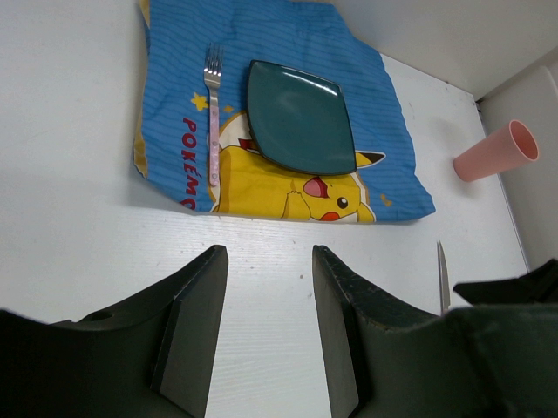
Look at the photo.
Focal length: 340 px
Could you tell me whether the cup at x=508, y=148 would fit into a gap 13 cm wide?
Yes.
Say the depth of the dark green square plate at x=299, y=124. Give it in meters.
Approximately 0.507 m.
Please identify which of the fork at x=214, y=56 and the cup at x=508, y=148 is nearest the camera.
The fork.
